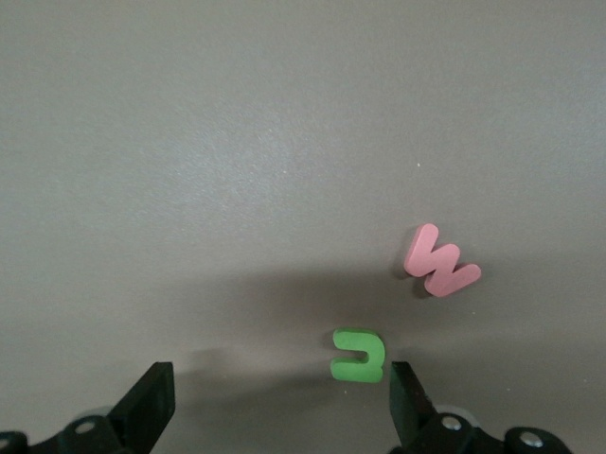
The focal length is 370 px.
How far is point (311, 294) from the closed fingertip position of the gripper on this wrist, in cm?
3.6

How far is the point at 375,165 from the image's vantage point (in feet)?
0.580

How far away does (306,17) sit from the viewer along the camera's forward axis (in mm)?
175

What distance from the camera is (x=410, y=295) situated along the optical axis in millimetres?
178

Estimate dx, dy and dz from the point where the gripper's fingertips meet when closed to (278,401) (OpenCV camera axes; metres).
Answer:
(-0.003, 0.021, 0.013)

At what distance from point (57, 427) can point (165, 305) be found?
8.0 centimetres

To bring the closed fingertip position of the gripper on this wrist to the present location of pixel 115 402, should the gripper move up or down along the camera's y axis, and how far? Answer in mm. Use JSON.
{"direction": "down", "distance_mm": 21}

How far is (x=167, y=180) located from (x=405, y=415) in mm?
143

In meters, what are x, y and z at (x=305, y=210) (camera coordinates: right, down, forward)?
(0.000, -0.010, 0.176)

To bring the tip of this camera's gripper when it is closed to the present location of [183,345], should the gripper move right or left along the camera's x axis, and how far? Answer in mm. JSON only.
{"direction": "left", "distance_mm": 49}

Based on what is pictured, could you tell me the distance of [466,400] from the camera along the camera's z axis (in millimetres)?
179

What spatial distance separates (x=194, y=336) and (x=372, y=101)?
0.142 meters

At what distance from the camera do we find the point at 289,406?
0.178 meters

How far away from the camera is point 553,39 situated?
0.177 metres

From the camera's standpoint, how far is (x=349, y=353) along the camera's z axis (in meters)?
0.177

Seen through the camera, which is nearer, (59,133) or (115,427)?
(115,427)

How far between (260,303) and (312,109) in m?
0.097

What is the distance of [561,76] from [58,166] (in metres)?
0.248

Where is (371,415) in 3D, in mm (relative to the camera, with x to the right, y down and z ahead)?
(32, 90, 178)

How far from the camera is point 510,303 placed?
0.179 meters

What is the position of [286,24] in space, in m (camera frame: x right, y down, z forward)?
(-0.009, -0.100, 0.175)

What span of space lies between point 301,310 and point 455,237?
0.083m

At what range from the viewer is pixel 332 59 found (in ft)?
0.576

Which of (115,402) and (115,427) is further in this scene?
(115,402)
